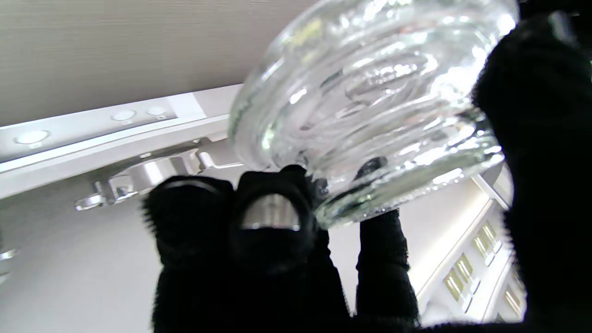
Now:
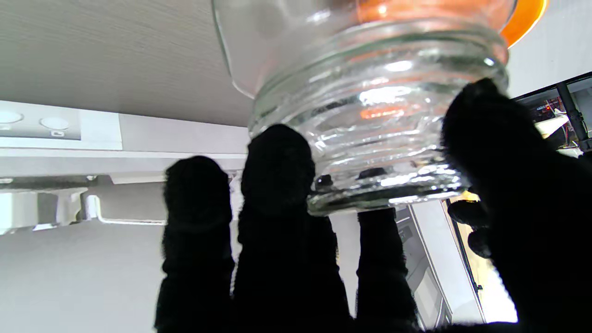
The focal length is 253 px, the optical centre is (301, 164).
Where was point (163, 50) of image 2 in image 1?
[211, 11]
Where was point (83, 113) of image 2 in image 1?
[170, 99]
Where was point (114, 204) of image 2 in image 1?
[218, 155]
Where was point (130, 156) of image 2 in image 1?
[214, 120]
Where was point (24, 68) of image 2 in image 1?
[127, 68]
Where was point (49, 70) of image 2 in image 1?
[142, 64]
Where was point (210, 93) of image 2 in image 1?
[253, 43]
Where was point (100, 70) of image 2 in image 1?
[173, 50]
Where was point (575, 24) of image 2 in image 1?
out of view
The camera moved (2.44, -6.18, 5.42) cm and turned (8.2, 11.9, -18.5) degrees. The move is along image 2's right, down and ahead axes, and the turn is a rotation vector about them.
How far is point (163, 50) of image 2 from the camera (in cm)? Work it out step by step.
Same point in image 1: (211, 11)
Lens distortion: small
With the camera's turn undone = (211, 11) rotated by (-8.2, -11.9, 18.5) degrees = (207, 19)
Shift in x = 207 - 163 = 44 px
Pixels from centre = 207 - 301 = -94 px
Depth = (focal length · move right - pixels from centre · move ahead) / shift = (253 · 2.44 - (-94) · 5.42) / 44 = (617.32 - (-509.48)) / 44 = 1126.8 / 44 = 25.6 cm
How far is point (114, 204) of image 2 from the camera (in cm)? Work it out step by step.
Same point in image 1: (218, 155)
Lens distortion: small
With the camera's turn undone = (218, 155) rotated by (-8.2, -11.9, 18.5) degrees = (158, 154)
Shift in y = 154 - 204 = -50 px
Pixels from centre = 154 - 164 = -10 px
Depth = (focal length · move down - pixels from centre · move ahead) / shift = (253 · (-6.18) - (-10) · 5.42) / (-50) = (-1563.54 - (-54.2)) / (-50) = -1509.34 / (-50) = 30.2 cm
